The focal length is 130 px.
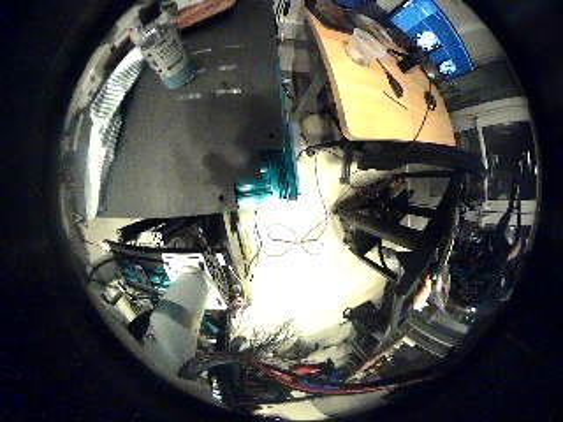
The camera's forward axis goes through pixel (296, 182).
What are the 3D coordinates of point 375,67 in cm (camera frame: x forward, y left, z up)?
(34.7, -27.5, 39.9)

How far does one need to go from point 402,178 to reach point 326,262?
111.8cm

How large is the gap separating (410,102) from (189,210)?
0.78 meters

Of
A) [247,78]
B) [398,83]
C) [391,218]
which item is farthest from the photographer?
[391,218]

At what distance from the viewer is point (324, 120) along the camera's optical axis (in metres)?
1.16

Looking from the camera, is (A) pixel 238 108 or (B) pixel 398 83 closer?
(A) pixel 238 108

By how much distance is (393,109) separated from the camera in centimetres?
34.7

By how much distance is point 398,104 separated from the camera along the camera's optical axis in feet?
1.19

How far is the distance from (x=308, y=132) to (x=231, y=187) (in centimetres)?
101.4

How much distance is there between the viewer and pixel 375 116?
0.32m

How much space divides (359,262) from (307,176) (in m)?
1.18

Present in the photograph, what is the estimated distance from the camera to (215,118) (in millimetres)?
194

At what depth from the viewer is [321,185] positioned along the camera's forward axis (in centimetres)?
111.8

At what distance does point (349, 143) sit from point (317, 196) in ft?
1.73

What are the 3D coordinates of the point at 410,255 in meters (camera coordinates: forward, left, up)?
(0.338, -0.400, -0.284)

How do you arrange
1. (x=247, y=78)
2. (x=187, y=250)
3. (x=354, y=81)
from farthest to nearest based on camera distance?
(x=354, y=81), (x=187, y=250), (x=247, y=78)

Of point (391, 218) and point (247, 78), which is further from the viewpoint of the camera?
point (391, 218)

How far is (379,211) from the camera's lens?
3.232 ft

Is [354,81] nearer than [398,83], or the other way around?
[354,81]

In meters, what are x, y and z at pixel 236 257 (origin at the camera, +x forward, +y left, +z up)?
(0.668, 0.378, -0.480)

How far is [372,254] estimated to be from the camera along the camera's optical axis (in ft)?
4.26

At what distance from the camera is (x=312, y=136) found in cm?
111.9

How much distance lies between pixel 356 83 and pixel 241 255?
1.16m
